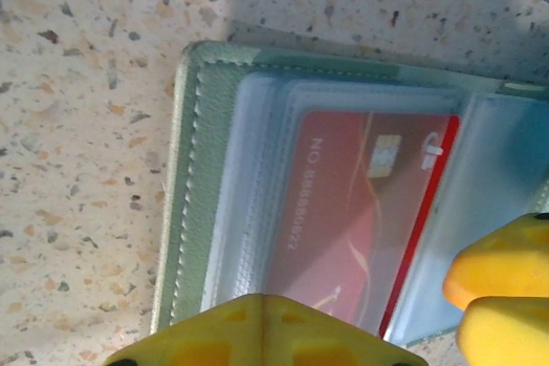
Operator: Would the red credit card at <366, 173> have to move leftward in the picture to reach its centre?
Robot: yes
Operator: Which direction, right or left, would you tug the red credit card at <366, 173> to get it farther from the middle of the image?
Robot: right
